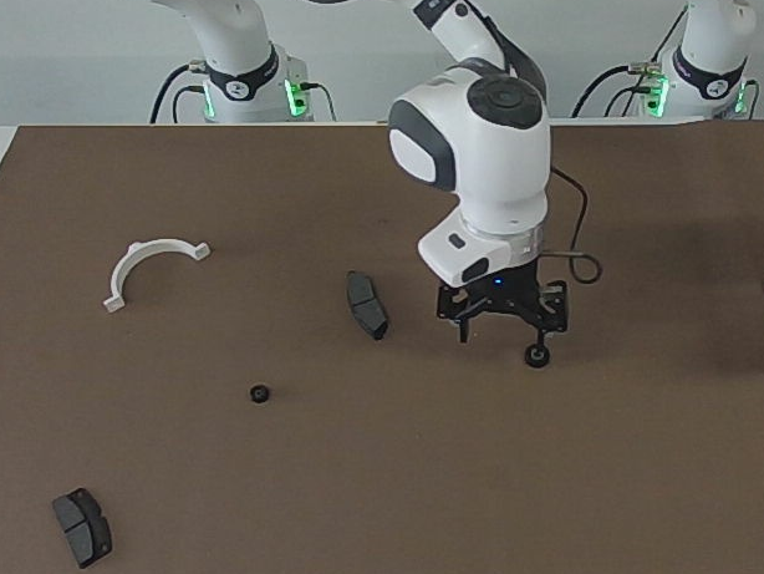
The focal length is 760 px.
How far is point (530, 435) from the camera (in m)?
0.929
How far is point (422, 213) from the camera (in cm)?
113.6
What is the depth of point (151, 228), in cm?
110.1
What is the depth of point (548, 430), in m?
0.934
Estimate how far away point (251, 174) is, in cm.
117.2
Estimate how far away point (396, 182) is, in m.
1.172
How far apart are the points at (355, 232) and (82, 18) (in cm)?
112.8
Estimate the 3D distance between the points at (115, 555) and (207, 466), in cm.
12.9
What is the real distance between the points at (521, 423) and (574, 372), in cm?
10.0
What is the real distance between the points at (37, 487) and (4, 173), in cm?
53.1
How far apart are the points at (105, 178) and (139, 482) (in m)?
0.500
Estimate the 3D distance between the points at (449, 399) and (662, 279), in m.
0.348
